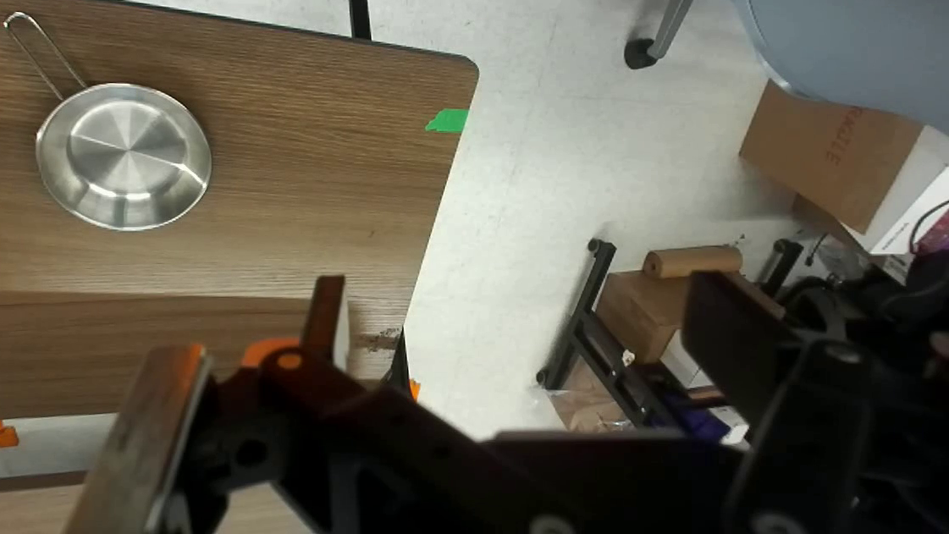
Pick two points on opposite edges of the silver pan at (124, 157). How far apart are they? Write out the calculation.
Actual span ≈ 11.5 cm
Edge pixels: (52, 196), (118, 83)
Span in pixels = √((118 - 52)² + (196 - 83)²) = 131 px
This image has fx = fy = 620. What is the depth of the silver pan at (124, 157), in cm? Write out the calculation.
Distance from the camera = focal length · actual span / span in pixels = 620 · 11.5 / 131 = 54.4 cm
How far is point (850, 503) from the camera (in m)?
0.072
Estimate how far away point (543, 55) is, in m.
1.330
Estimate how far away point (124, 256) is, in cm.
58.4
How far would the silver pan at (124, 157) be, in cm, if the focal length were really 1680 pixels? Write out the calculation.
Distance from the camera = focal length · actual span / span in pixels = 1680 · 11.5 / 131 = 147.5 cm
